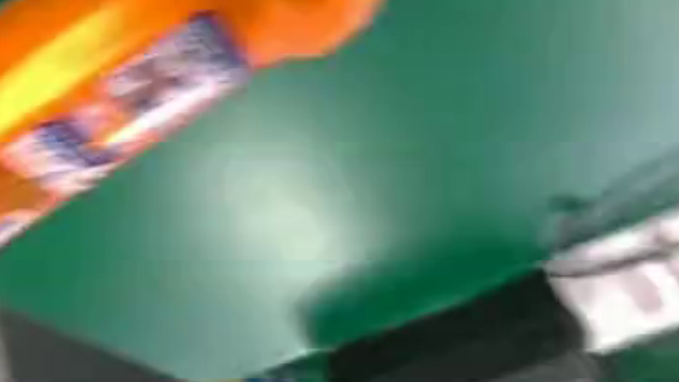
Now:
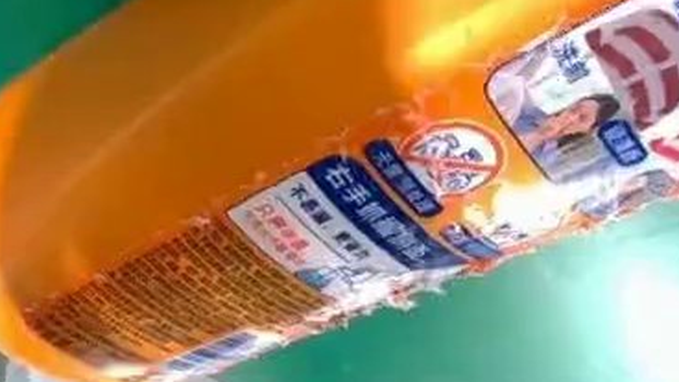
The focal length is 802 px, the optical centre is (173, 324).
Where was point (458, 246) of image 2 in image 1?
[109, 161]
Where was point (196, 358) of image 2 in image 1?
out of view
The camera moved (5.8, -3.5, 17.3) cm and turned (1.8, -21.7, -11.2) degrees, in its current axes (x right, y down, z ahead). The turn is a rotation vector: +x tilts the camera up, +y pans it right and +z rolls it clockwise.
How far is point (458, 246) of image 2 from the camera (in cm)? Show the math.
Match in image 1: (109, 161)
Lens distortion: small
Corrected for the turn = (109, 161) rotated by (-1.8, 21.7, 11.2) degrees = (451, 201)
Shift in y = 201 − 246 = -45 px
Pixels from centre = 201 − 324 = -123 px
Depth = (focal length × move down − pixels from centre × move ahead) / shift = (802 × (-3.5) − (-123) × 17.3) / (-45) = (-2807 − (-2127.9)) / (-45) = -679.1 / (-45) = 15.1 cm
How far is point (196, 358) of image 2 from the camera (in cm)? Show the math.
Match in image 1: out of view, so can't triangulate
Estimated depth ≈ 18.7 cm
